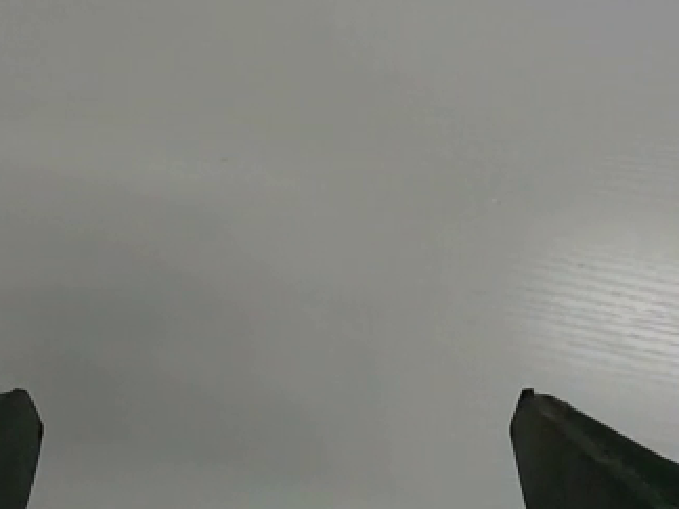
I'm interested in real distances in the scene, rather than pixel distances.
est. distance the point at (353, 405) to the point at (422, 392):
30 mm
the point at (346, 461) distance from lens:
353 mm
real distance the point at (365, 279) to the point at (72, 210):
137 mm
